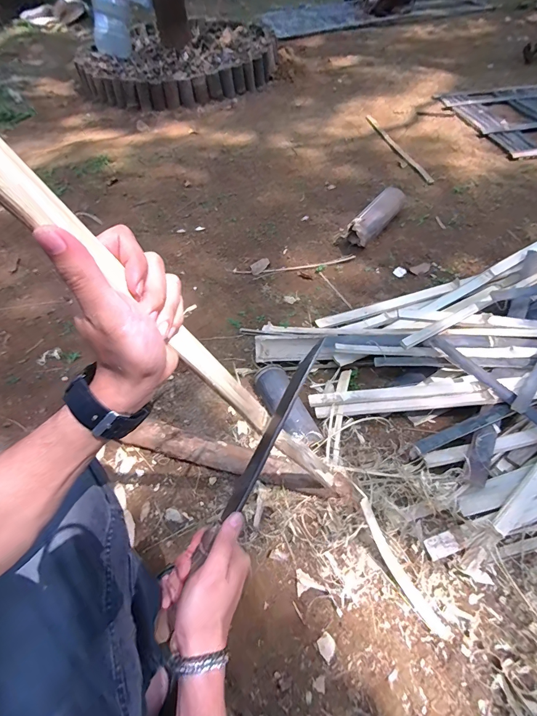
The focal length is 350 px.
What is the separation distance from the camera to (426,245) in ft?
4.449

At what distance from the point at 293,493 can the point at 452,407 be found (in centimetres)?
44.2

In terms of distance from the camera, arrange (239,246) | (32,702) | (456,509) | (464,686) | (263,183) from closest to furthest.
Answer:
(32,702)
(464,686)
(456,509)
(239,246)
(263,183)

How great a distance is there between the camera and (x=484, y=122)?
78.06 inches

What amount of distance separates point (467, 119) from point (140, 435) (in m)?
2.438

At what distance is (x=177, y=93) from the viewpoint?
7.332 ft

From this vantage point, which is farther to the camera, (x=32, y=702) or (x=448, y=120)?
(x=448, y=120)

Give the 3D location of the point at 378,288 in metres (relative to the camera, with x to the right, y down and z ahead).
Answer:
(0.387, -0.244, 1.229)

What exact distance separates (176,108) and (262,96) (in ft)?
1.896

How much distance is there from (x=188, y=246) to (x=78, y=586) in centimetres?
125.2

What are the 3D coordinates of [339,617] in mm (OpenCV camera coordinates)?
(131, 481, 648)

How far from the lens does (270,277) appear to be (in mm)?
1273

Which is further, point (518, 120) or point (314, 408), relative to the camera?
point (518, 120)

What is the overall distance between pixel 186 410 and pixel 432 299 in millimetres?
841

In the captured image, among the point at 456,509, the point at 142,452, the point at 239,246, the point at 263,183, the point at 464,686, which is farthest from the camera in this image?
the point at 263,183

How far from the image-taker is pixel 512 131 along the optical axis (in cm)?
191.3

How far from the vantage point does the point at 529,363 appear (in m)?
0.888

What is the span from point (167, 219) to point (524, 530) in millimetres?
1607

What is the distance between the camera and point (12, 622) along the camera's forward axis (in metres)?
0.349

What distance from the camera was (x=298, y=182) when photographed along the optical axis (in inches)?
65.29

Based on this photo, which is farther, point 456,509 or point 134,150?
point 134,150

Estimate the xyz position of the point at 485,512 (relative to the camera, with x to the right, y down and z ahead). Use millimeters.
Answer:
(455, 324, 731)

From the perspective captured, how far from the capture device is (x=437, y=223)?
1428 millimetres
